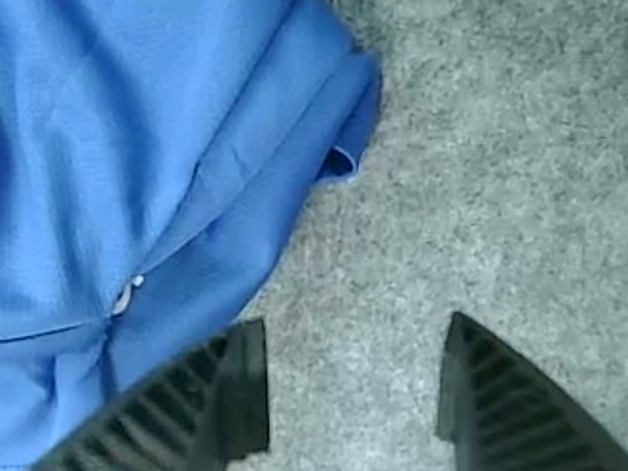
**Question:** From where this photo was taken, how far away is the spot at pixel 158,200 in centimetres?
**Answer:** 19.8

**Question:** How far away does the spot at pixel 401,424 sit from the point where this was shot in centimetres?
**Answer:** 24.5

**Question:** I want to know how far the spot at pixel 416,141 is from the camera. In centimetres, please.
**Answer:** 22.9

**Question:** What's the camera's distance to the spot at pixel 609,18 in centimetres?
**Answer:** 21.7

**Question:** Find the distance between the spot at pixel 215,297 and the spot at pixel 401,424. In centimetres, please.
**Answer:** 6.9

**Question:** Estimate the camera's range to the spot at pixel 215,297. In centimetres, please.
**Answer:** 21.5

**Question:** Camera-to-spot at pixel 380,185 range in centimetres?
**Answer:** 23.3

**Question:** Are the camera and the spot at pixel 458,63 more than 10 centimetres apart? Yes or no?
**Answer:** yes

